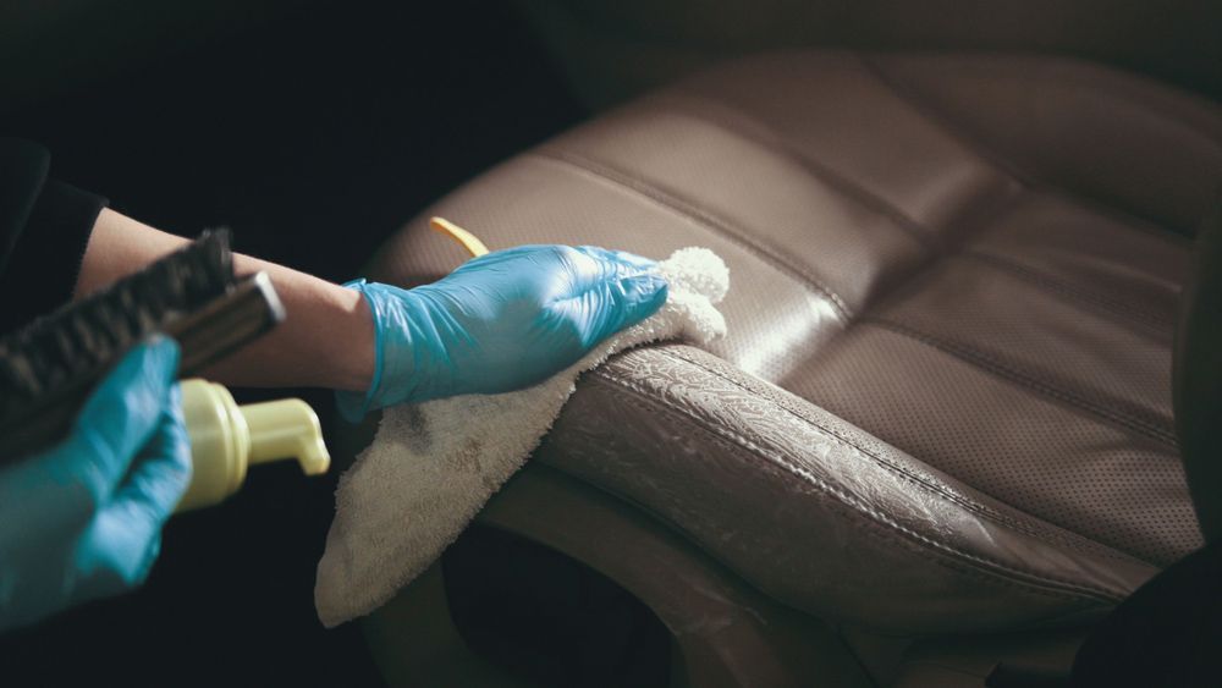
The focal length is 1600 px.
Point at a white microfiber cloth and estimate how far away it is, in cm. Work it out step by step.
Position in the image: (472, 457)
Edge pixels: (314, 585), (721, 263)
Size in pixels = sqrt((721 - 314)^2 + (585 - 263)^2) = 519 px
Actual size: about 31.1 cm
Depth = focal length * actual size / size in pixels = 1600 * 31.1 / 519 = 95.9 cm
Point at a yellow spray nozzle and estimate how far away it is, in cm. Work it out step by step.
Position in the image: (243, 440)
Edge pixels: (191, 446), (321, 430)
Size in pixels = sqrt((321 - 191)^2 + (446 - 430)^2) = 131 px
Actual size: about 6.1 cm
Depth = focal length * actual size / size in pixels = 1600 * 6.1 / 131 = 74.5 cm
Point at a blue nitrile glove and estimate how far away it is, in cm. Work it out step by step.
Position in the image: (500, 322)
Edge pixels: (336, 395), (656, 275)
Size in pixels = sqrt((656 - 336)^2 + (395 - 275)^2) = 342 px
Actual size: about 20.3 cm
Depth = focal length * actual size / size in pixels = 1600 * 20.3 / 342 = 95.0 cm
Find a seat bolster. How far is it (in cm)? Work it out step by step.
Position in the image: (824, 501)
Edge pixels: (570, 403), (1107, 609)
Size in pixels = sqrt((1107 - 570)^2 + (609 - 403)^2) = 575 px
Actual size: about 31.6 cm
Depth = focal length * actual size / size in pixels = 1600 * 31.6 / 575 = 87.9 cm
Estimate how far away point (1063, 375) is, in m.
1.033
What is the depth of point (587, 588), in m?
1.049
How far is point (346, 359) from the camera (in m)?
0.941
